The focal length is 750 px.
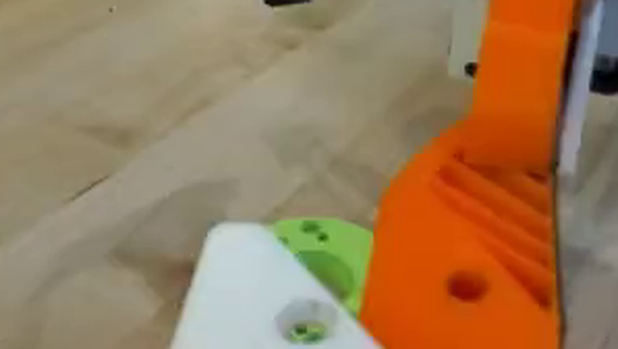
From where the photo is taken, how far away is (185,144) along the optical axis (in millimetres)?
464

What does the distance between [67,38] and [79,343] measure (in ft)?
0.891

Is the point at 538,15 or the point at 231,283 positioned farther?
the point at 538,15

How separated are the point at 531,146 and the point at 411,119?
1.111ft

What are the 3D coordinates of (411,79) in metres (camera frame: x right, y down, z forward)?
(0.072, -0.066, 0.522)

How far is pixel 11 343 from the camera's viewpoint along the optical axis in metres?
0.355

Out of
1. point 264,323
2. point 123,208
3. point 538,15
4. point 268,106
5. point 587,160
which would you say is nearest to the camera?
point 264,323

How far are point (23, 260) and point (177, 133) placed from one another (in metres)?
0.119

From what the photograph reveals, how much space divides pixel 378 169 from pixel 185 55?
0.583ft

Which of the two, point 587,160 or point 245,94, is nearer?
point 587,160

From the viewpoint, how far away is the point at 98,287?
14.90 inches

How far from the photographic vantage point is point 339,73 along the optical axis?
0.527m

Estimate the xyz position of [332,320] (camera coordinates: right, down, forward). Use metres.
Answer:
(0.004, 0.021, 0.112)

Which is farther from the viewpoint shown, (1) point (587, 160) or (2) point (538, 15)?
(1) point (587, 160)

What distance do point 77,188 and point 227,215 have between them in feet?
0.278

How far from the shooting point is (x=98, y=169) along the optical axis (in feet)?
1.463

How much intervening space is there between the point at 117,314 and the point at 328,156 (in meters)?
0.154

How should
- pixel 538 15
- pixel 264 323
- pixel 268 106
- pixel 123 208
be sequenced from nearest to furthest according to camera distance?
1. pixel 264 323
2. pixel 538 15
3. pixel 123 208
4. pixel 268 106

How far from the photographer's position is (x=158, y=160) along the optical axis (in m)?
0.451

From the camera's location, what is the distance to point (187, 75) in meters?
0.521

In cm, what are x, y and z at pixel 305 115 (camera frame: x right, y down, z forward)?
(-0.1, -3.8, 48.8)

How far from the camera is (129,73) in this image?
1.714ft

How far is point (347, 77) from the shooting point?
523 millimetres
